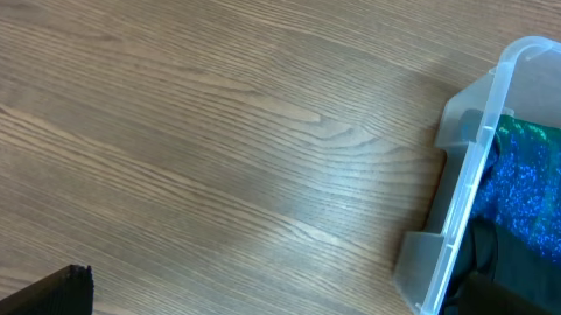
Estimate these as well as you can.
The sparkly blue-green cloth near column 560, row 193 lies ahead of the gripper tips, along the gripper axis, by 0.252 meters.
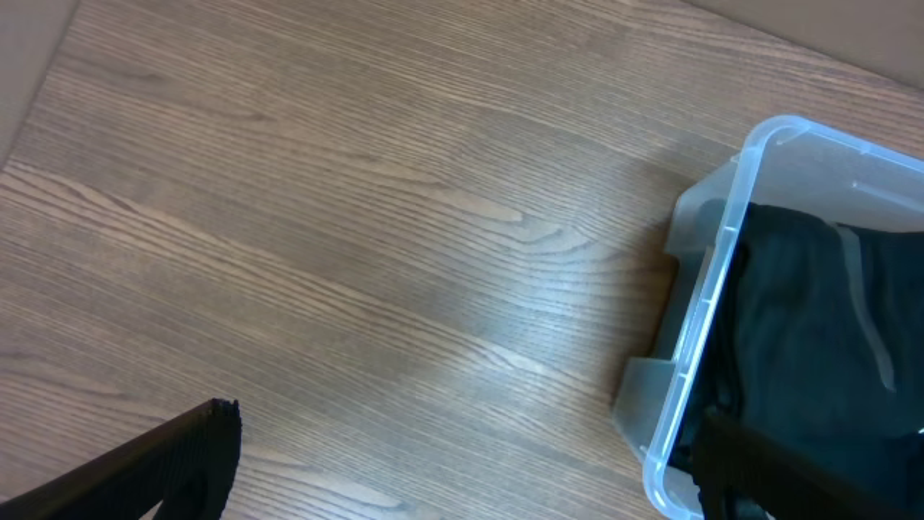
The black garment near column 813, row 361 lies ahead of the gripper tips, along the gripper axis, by 0.187 meters.
